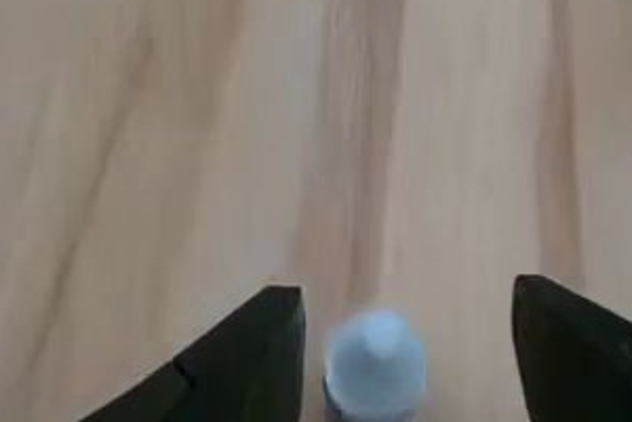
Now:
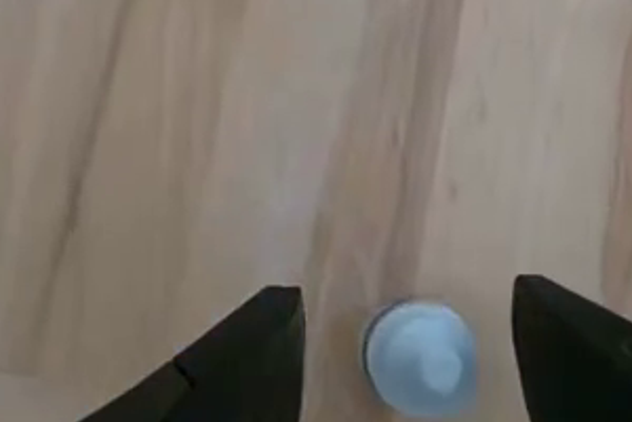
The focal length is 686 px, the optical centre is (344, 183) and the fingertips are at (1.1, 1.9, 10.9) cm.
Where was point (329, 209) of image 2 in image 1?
[293, 272]
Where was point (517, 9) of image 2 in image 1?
[440, 107]
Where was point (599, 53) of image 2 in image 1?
[513, 136]
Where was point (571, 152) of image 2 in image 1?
[501, 214]
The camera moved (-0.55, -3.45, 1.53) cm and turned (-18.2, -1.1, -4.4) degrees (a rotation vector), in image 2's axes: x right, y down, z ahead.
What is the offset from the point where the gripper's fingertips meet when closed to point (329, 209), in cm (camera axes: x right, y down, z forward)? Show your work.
Same point in image 1: (293, 272)
Lens distortion: small
Without the rotation = (293, 272) rotated by (18.2, 1.1, 4.4) degrees = (308, 49)
Parallax in y = 49 - 209 = -160 px
Pixels from centre = 49 - 183 = -134 px
Depth = (focal length · move down - pixels from centre · move ahead) / parallax = (686 · (-3.45) - (-134) · 1.53) / (-160) = (-2366.7 - (-205.02)) / (-160) = -2161.68 / (-160) = 13.5 cm
Right of the camera = (x - centre x) · depth / focal length = (329 - 344) · 13.5 / 686 = -0.3 cm
Down from the camera = (y - centre y) · depth / focal length = (209 - 183) · 13.5 / 686 = 0.5 cm
Offset = (right, down, depth) - fingertips = (-0.3, 0.5, 13.5) - (1.1, 1.9, 10.9) = (-1.4, -1.4, 2.6) cm
Between the fingers? no
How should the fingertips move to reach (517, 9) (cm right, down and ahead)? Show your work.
Same point in image 1: (440, 107)
Lens distortion: small
Without the rotation = (440, 107) rotated by (18.2, 1.1, 4.4) degrees = (478, -121)
Parallax in y = -121 - 9 = -130 px
Pixels from centre = -121 - 183 = -304 px
Depth = (focal length · move down - pixels from centre · move ahead) / parallax = (686 · (-3.45) - (-304) · 1.53) / (-130) = (-2366.7 - (-465.12)) / (-130) = -1901.58 / (-130) = 14.6 cm
Right of the camera = (x - centre x) · depth / focal length = (517 - 344) · 14.6 / 686 = 3.7 cm
Down from the camera = (y - centre y) · depth / focal length = (9 - 183) · 14.6 / 686 = -3.7 cm
Offset = (right, down, depth) - fingertips = (3.7, -3.7, 14.6) - (1.1, 1.9, 10.9) = (2.6, -5.6, 3.7) cm
Between the fingers? no
